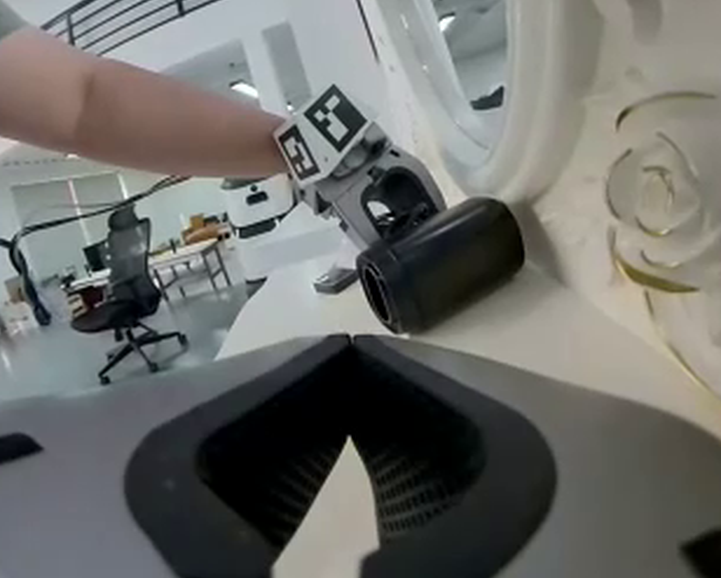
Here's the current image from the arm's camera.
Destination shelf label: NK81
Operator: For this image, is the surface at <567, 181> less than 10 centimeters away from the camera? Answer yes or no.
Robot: No
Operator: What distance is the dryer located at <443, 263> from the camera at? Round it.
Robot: It's about 27 centimeters away.
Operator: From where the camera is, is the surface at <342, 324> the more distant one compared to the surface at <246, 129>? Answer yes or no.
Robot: Yes
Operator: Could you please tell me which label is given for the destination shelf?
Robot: NK81
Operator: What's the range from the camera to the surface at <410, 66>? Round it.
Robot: Approximately 44 centimeters.
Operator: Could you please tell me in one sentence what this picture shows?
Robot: A black cylindrical object, which looks like a hair dryer, is on a white surface beside a grey gripper device with black-and-white square markers, seen from above the camera's own gripper jaws.
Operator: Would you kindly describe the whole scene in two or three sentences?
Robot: In the foreground are dark gripper jaws over a pale surface, with a black cylindrical object and a second gripper device carrying square patterned markers just beyond them. A person's bare arm reaches in from the left, and cream-coloured furniture with a carved, gold-trimmed flower and a mirror-like frame stands on the right. Behind is a bright room with a black office chair, a desk and some cables.
